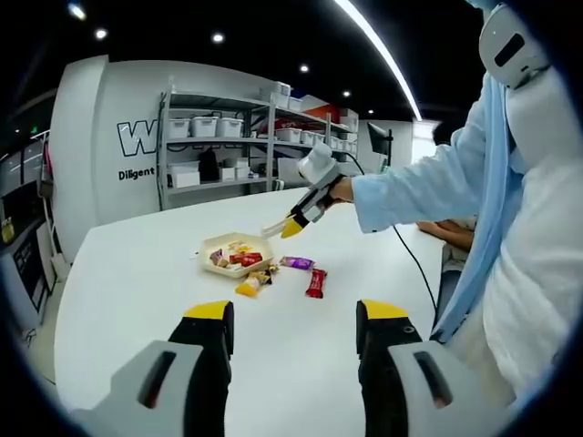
[request] How far is the white worktop near x=137, y=273 from where the picture was taken, in meters? Answer in a sentence.
[reply] As far as I can tell, the white worktop near x=137, y=273 is 0.36 m from the camera.
[request] i need the depth for the spot at pixel x=388, y=162
I need it in meters. Answer in a sentence.
[reply] Along the camera's viewing axis, the spot at pixel x=388, y=162 is 2.05 m out.
[request] Depth of the spot at pixel x=410, y=73 minus depth of the spot at pixel x=306, y=198, in meters? Answer in a sentence.
[reply] Along the optical axis, the spot at pixel x=410, y=73 is offset behind the spot at pixel x=306, y=198 by 1.88 m.
[request] The spot at pixel x=164, y=306 closer than the spot at pixel x=172, y=198? Return a boolean.
[reply] True
[request] How far away from the viewer does the spot at pixel x=163, y=248 sit, in meters? Answer in a sentence.
[reply] The spot at pixel x=163, y=248 sits 0.51 m from the camera.
[request] what is distance of the spot at pixel x=283, y=167 to the camera
I need it in meters. Answer in a sentence.
[reply] As far as I can tell, the spot at pixel x=283, y=167 is 2.73 m from the camera.
